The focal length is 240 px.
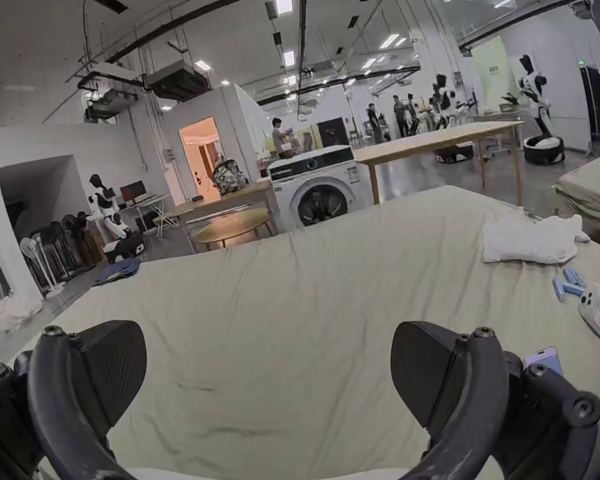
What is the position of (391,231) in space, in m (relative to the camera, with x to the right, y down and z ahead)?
(0.339, -0.024, 0.857)

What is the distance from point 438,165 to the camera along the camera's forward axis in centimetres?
387.8

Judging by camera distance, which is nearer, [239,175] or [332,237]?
[332,237]

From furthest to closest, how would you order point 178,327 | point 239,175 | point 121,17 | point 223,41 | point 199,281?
point 223,41, point 121,17, point 239,175, point 199,281, point 178,327

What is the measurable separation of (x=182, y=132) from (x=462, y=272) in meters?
7.242

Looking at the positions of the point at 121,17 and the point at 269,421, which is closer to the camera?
the point at 269,421

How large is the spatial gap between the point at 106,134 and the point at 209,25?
14.406ft

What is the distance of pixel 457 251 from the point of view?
2.001 feet

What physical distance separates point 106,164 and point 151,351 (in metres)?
5.945

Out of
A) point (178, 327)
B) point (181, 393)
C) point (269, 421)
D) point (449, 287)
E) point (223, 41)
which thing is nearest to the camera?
point (269, 421)

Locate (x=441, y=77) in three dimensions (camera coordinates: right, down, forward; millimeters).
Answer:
(2621, -2693, 3133)

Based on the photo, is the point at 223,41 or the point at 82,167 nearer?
the point at 82,167

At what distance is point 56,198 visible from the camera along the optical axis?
3560mm

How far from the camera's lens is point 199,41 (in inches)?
210.85

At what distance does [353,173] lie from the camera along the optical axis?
1.569 meters

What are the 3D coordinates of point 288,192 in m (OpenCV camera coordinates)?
(-0.072, -0.318, 1.604)

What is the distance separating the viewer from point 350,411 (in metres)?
0.333

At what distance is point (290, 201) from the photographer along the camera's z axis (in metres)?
1.632

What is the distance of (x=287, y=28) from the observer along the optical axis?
6195 mm

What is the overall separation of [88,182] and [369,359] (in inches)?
230.78

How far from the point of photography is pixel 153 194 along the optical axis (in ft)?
18.379

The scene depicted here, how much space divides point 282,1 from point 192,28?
3.939 meters

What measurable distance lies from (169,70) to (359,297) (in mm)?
5918
